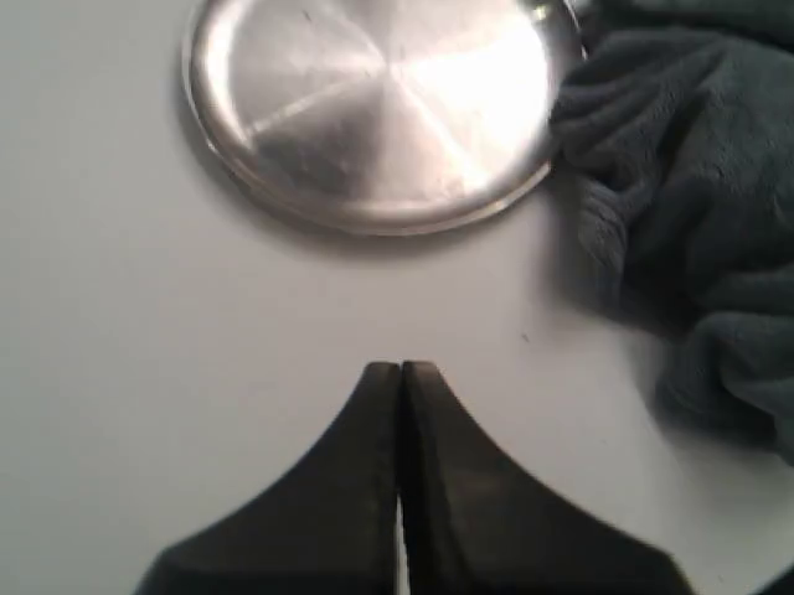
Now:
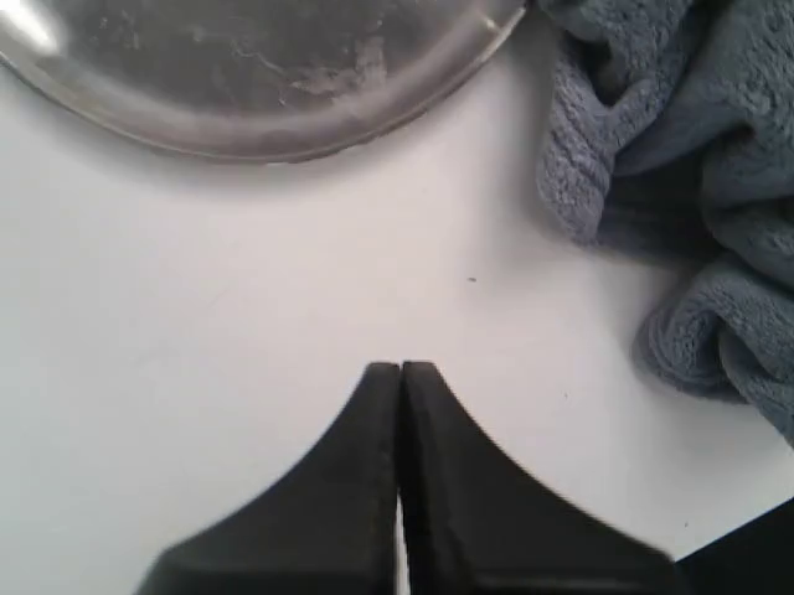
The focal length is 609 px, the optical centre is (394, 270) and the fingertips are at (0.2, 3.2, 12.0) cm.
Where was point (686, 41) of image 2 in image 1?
[663, 159]
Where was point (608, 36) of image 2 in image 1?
[615, 157]
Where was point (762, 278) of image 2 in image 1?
[742, 309]
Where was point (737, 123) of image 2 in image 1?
[702, 196]
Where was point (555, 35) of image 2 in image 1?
[577, 172]
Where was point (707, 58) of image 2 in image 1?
[678, 163]
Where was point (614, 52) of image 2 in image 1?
[620, 166]
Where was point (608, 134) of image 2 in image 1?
[624, 204]
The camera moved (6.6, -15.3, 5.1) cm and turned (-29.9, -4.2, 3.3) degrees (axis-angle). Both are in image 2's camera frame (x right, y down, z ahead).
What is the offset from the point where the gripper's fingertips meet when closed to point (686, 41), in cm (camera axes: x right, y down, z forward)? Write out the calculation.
In image 1: (663, 159)
Lens distortion: small
With the camera's turn undone = (663, 159) rotated by (29.9, 4.2, -3.3) degrees = (792, -287)
Shift in y = -287 - 41 = -328 px
Pixels from centre = -287 - 270 = -557 px
Depth = (focal length × move down - pixels from centre × move ahead) / shift = (609 × (-15.3) - (-557) × 5.1) / (-328) = (-9317.7 - (-2840.7)) / (-328) = -6477 / (-328) = 19.7 cm
Right of the camera ≈ 9.4 cm
Down from the camera ≈ -7.3 cm
Offset = (right, down, depth) - fingertips = (9.4, -7.3, 19.7) - (0.2, 3.2, 12.0) = (9.2, -10.5, 7.7) cm
Between the fingers? no
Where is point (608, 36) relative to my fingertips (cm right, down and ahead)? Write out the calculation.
In image 1: (615, 157)
Lens distortion: small
With the camera's turn undone = (615, 157) rotated by (29.9, 4.2, -3.3) degrees = (725, -283)
Shift in y = -283 - 36 = -319 px
Pixels from centre = -283 - 270 = -553 px
Depth = (focal length × move down - pixels from centre × move ahead) / shift = (609 × (-15.3) - (-553) × 5.1) / (-319) = (-9317.7 - (-2820.3)) / (-319) = -6497.4 / (-319) = 20.4 cm
Right of the camera ≈ 7.1 cm
Down from the camera ≈ -7.7 cm
Offset = (right, down, depth) - fingertips = (7.1, -7.7, 20.4) - (0.2, 3.2, 12.0) = (6.9, -10.9, 8.4) cm
Between the fingers? no
